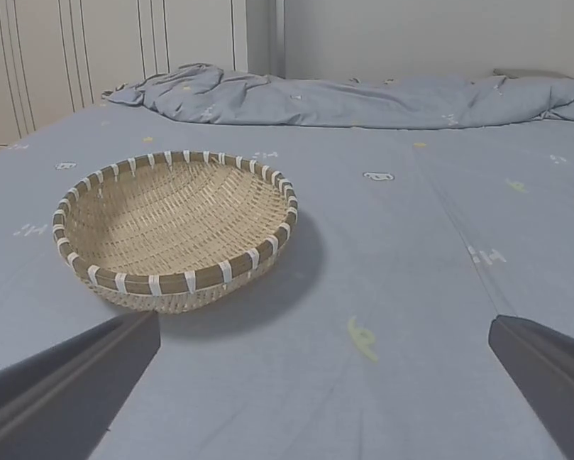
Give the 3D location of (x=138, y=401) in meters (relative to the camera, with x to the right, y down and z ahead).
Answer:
(-0.120, 0.142, 0.287)

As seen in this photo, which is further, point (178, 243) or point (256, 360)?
point (178, 243)

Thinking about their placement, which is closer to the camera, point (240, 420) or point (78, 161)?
point (240, 420)

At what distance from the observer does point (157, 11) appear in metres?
1.240

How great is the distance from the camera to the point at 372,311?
1.187ft

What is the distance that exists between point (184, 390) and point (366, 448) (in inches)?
5.75

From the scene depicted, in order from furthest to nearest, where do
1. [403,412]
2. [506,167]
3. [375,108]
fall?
[375,108] → [506,167] → [403,412]

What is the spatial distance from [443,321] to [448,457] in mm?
136

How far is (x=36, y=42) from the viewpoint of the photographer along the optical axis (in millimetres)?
1360

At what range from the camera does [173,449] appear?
254 mm

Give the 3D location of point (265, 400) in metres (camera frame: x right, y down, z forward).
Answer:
(-0.019, 0.135, 0.290)

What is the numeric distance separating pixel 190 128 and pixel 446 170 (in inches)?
23.52

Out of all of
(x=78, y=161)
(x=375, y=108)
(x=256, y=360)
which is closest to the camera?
(x=256, y=360)

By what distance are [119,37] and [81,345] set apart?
1.610m

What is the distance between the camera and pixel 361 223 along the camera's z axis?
0.497 meters

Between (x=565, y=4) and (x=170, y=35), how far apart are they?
2.010m

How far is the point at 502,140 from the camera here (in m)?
0.738

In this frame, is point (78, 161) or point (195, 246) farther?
point (78, 161)

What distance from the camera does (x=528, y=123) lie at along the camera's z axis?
84.2 cm

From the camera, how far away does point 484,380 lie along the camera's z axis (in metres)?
0.282

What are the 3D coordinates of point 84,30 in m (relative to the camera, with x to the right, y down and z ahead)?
(-0.892, -0.797, 1.310)

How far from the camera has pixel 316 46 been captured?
1707 mm

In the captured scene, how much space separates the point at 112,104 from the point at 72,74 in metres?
0.565
